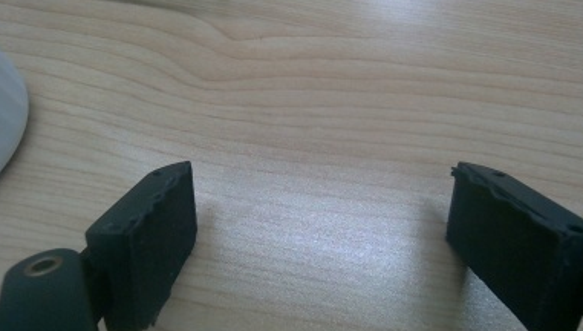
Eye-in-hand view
Query: What's nearer the camera in this picture, the spot at pixel (276, 296) or the spot at pixel (147, 154)? Use a full sentence.
Result: Depth-wise, of the spot at pixel (276, 296) and the spot at pixel (147, 154), the nearer is the spot at pixel (276, 296).
Query: What's nearer the camera in this picture, the spot at pixel (201, 249) or the spot at pixel (127, 5)? Use a full sentence.
Result: Depth-wise, of the spot at pixel (201, 249) and the spot at pixel (127, 5), the nearer is the spot at pixel (201, 249).
Query: What's nearer the camera in this picture, the spot at pixel (178, 316) or the spot at pixel (66, 284)? Use a full sentence.
Result: Depth-wise, of the spot at pixel (178, 316) and the spot at pixel (66, 284), the nearer is the spot at pixel (66, 284).
Query: distance the spot at pixel (127, 5) and the spot at pixel (201, 249)
Use a full sentence.
Result: Between the spot at pixel (127, 5) and the spot at pixel (201, 249), the distance is 126 mm.
Query: From where this photo was taken, how far away is the spot at pixel (423, 296)? Tell me briefly.
Result: The spot at pixel (423, 296) sits 96 mm from the camera.
Query: How long would a straight line from the spot at pixel (276, 296) to the spot at pixel (423, 296) be? Use a full sentence.
Result: From the spot at pixel (276, 296) to the spot at pixel (423, 296) it is 42 mm.
